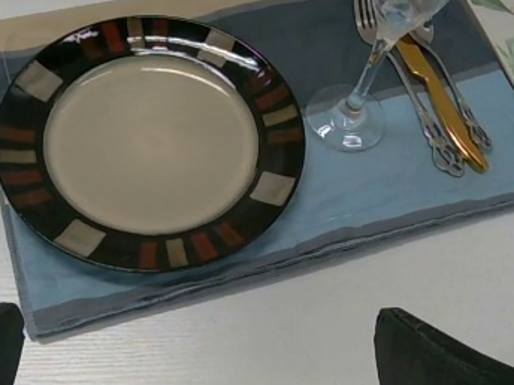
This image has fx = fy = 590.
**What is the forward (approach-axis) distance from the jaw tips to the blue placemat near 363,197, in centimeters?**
The blue placemat near 363,197 is 22.2 cm ahead.

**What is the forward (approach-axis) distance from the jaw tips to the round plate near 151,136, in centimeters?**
The round plate near 151,136 is 25.8 cm ahead.

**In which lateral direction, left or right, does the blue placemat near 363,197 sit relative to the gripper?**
Right, judging by the image.

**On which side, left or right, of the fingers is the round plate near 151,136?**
Left, judging by the image.

